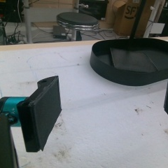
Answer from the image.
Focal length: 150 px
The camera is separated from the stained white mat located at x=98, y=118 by 211 mm.
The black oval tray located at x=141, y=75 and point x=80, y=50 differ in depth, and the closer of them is the black oval tray located at x=141, y=75.
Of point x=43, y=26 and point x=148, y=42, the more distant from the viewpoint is point x=43, y=26.
